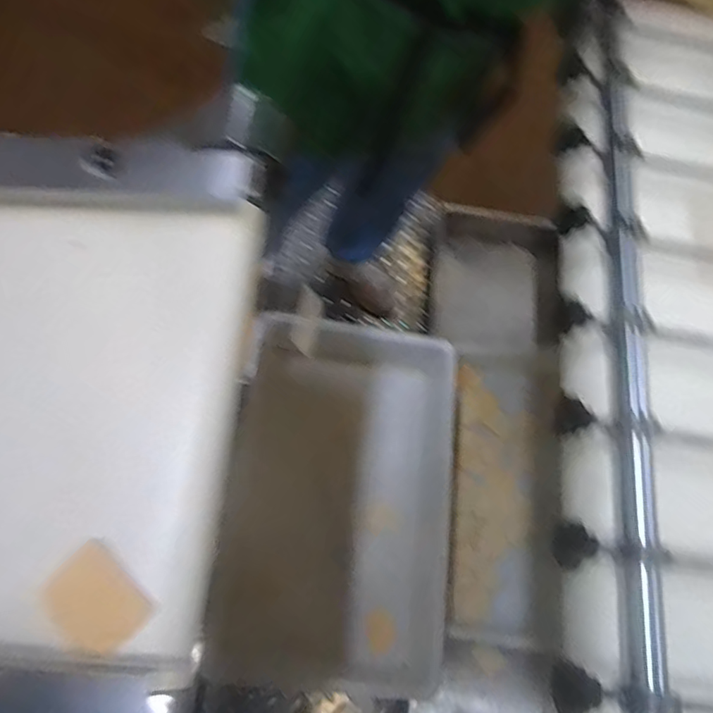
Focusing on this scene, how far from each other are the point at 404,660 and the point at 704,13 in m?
1.135

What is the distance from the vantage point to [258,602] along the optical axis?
1.096m

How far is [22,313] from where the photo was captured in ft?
1.676

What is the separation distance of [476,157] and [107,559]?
5.564ft

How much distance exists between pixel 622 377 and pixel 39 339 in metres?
0.525

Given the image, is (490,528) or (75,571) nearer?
(75,571)

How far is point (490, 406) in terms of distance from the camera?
1340 mm

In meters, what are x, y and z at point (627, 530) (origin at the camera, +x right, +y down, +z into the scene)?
(0.202, 0.130, 0.399)

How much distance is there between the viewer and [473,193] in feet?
6.072

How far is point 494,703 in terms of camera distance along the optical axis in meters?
1.225

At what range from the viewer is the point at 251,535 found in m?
1.124

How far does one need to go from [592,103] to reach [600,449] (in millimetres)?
375

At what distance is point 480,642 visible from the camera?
4.034ft

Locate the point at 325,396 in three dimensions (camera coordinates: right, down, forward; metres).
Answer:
(-0.068, 0.086, 1.154)

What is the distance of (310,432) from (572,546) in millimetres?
815

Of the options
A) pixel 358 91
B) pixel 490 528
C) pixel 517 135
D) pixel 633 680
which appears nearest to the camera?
pixel 633 680

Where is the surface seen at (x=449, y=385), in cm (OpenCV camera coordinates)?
(19.3, 5.9, 111.2)

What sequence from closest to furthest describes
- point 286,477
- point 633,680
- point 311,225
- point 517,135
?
point 633,680
point 286,477
point 311,225
point 517,135

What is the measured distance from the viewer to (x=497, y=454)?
4.323ft

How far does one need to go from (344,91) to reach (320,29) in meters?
0.086

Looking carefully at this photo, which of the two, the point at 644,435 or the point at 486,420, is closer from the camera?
the point at 644,435

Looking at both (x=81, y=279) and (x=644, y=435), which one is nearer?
(x=644, y=435)

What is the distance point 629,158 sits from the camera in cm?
53.7
